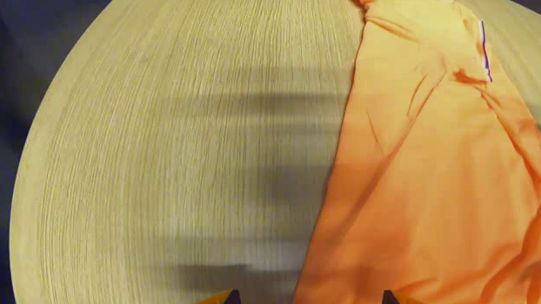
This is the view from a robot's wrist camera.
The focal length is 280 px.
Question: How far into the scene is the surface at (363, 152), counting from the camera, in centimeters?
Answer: 22.3

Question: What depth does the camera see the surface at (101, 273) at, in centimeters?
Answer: 19.8

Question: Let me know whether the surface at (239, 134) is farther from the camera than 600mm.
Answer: no

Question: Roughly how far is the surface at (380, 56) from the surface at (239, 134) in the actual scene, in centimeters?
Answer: 18.3

